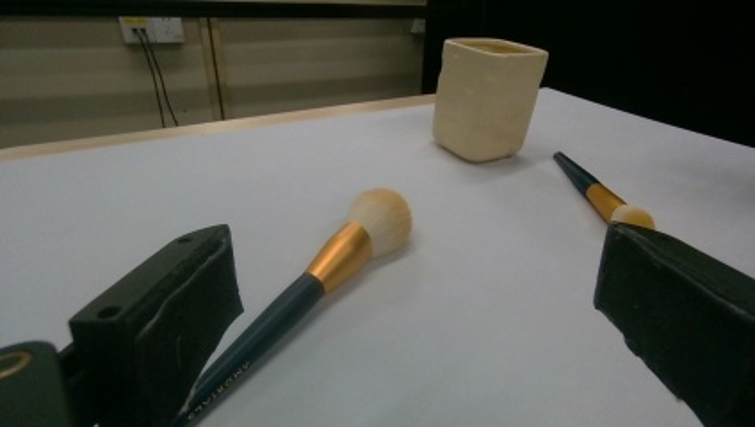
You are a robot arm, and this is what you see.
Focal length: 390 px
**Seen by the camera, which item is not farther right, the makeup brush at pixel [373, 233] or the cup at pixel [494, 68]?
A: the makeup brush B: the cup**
A: the makeup brush

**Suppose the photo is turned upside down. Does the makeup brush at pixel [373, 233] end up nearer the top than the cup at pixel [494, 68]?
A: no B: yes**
B: yes

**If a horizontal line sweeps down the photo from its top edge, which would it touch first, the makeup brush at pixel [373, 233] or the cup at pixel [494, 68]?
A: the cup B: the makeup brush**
A: the cup

